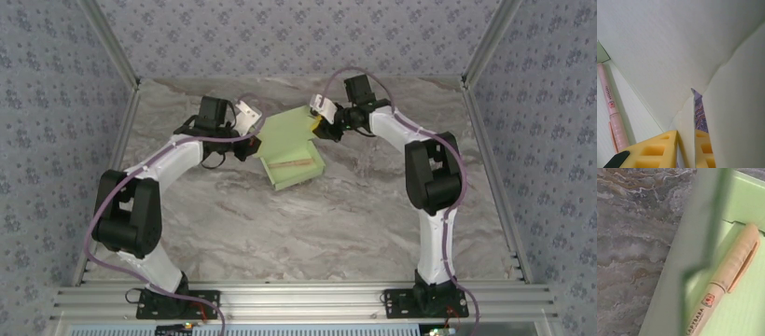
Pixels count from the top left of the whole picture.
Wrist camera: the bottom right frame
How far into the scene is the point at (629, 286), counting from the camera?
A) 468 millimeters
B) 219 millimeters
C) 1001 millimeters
B

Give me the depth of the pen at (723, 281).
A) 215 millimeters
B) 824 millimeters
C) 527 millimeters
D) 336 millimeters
A

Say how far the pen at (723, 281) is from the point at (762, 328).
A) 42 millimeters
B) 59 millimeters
A

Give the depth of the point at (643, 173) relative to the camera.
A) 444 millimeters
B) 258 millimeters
B

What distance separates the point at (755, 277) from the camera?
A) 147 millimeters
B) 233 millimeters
B

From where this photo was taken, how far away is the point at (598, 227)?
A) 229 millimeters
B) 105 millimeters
A

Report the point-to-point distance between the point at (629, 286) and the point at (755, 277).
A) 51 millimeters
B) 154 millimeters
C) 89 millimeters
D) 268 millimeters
C

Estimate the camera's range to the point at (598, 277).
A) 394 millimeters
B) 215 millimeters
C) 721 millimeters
B

